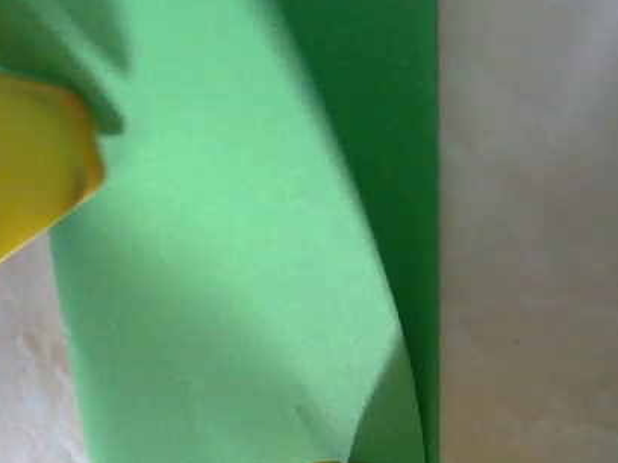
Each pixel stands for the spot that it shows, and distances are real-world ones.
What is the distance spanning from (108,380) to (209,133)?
0.231ft

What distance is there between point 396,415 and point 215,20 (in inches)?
2.10

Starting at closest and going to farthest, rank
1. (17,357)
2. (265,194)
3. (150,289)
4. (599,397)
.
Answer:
(599,397) → (265,194) → (150,289) → (17,357)

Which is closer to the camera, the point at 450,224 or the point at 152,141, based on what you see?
the point at 450,224

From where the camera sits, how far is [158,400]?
114 mm

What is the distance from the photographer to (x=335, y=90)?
66 millimetres

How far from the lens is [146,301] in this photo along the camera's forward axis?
0.347ft

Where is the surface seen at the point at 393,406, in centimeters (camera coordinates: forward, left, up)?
(7.4, -1.1, -2.2)

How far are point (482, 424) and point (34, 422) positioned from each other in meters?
0.149

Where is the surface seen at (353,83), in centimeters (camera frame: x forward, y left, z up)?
(6.4, -0.5, 1.6)

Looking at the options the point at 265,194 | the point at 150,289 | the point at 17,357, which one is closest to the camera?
the point at 265,194

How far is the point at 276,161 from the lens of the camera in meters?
0.075

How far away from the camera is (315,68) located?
67 mm

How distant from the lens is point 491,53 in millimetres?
56

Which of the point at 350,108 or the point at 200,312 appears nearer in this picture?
the point at 350,108

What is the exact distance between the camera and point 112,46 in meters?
0.089

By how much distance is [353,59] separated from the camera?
2.50 inches

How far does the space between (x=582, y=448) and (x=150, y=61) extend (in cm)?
7.2

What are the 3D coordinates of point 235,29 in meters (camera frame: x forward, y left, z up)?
(0.072, 0.009, 0.024)

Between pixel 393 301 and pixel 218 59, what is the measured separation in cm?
3.7

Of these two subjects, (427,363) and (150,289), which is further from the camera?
(150,289)

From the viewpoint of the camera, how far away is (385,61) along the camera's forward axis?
0.061 meters

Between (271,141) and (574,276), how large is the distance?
0.038 metres
